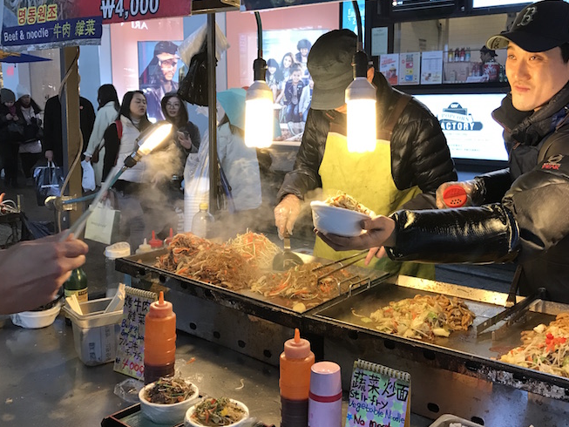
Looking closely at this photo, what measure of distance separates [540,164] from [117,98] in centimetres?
738

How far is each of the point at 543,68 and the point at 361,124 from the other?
84cm

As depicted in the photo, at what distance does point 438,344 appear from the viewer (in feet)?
6.84

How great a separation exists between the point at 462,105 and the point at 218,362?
18.8 feet

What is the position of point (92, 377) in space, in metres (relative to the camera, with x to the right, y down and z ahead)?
(-0.82, 0.70, 2.49)

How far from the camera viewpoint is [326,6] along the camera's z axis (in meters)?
8.58

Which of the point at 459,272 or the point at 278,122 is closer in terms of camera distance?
the point at 459,272

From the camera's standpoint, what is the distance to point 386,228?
81.6 inches

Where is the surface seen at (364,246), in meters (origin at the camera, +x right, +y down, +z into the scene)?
(0.30, 0.12, 2.08)

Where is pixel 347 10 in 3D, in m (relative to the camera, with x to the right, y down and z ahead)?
(0.94, -3.04, 8.37)

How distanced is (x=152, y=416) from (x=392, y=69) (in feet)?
22.3

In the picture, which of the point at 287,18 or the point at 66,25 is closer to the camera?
the point at 66,25

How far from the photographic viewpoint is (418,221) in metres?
2.09

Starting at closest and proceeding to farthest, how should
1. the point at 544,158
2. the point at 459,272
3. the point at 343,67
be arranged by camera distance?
the point at 544,158
the point at 343,67
the point at 459,272

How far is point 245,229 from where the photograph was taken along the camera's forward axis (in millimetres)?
4425

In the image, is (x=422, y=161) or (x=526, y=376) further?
(x=422, y=161)

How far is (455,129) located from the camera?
7.34 m

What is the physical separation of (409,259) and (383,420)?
690mm

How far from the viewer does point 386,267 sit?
3.50 m

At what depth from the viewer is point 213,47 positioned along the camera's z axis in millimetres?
4410

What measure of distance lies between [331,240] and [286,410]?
636mm

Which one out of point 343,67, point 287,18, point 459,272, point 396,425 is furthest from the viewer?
point 287,18

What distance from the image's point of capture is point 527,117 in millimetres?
2561
